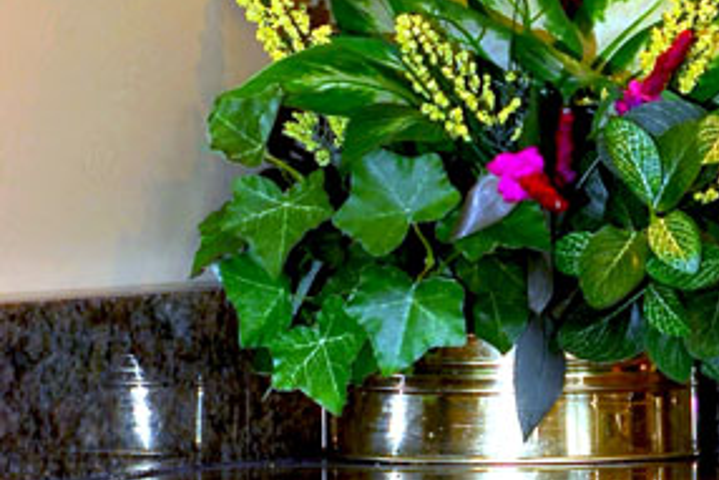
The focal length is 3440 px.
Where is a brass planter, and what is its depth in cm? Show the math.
Position in the image: (488, 415)
Edge pixels: (328, 418), (695, 413)
Apparent size = sqrt((695 - 328)^2 + (418 - 413)^2) = 367 px
Real size: about 20.9 cm
Depth = focal length * real size / apparent size = 3440 * 20.9 / 367 = 195.9 cm
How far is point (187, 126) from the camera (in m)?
2.00
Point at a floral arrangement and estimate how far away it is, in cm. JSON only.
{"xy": [531, 147], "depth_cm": 190.7}
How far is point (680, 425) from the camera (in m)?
2.01
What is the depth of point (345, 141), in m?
1.89
